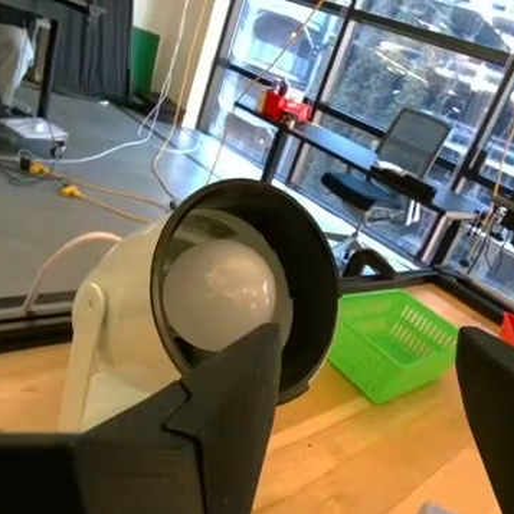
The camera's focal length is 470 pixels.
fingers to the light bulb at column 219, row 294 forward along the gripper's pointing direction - 4.4 in
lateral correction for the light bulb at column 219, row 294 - 2.4 in to the left
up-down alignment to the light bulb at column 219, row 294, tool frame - 1.4 in down
